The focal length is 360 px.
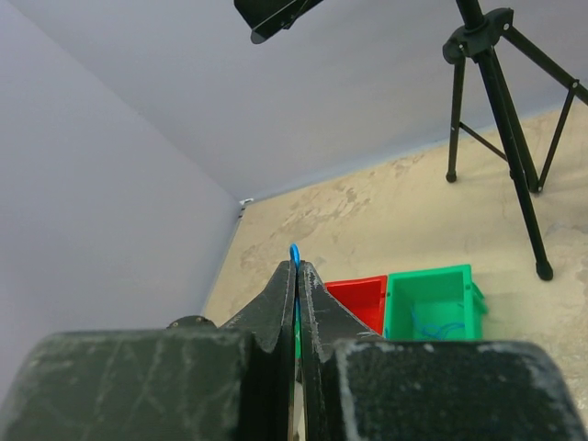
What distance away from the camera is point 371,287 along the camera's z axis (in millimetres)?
570

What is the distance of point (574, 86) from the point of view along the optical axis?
45.3 centimetres

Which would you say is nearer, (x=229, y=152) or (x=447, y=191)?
(x=447, y=191)

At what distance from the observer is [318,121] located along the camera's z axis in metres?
0.841

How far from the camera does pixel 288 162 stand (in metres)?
0.972

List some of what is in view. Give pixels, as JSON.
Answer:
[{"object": "blue cable", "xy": [294, 249]}]

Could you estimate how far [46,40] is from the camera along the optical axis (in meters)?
0.824

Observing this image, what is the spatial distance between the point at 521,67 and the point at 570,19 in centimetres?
9.0

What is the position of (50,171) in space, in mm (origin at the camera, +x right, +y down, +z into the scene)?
(-550, -120, 783)

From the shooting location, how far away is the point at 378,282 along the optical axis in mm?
555

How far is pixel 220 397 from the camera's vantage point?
0.100 feet

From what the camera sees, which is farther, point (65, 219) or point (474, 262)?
point (65, 219)

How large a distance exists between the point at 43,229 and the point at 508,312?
0.876 metres

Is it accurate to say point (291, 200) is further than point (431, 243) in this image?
Yes

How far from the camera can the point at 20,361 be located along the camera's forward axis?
0.689m

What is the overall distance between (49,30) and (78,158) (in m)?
0.303

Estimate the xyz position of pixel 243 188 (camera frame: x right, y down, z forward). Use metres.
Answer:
(-0.180, -0.115, 1.118)

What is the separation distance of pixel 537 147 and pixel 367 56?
34.5 centimetres
